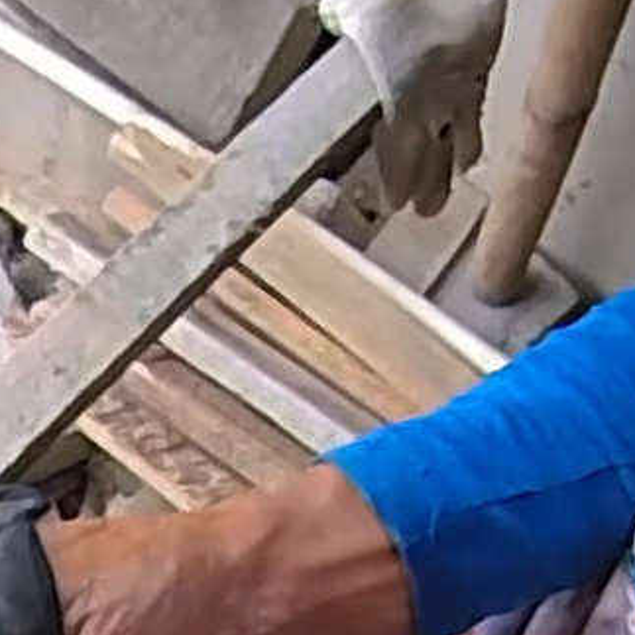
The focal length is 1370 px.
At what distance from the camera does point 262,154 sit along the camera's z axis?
67.8 centimetres

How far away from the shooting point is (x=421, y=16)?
701 mm

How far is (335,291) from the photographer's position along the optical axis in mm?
1409

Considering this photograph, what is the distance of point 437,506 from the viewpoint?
0.419m

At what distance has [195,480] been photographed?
4.485ft

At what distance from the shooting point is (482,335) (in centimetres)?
146.8

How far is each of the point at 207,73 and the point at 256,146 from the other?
91.2 centimetres

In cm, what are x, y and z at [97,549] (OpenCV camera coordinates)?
(-5.9, 6.3, 36.7)

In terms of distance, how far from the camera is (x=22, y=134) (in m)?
1.707

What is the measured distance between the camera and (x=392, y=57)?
2.290 ft

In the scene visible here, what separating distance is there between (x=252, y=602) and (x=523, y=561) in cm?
9.9

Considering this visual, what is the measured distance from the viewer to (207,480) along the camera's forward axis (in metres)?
1.367

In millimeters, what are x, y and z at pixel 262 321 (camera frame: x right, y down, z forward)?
(-55, 4, 1373)

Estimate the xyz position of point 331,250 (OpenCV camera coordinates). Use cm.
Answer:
(1.4, -6.9, 143.6)

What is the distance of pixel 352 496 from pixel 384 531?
0.014m
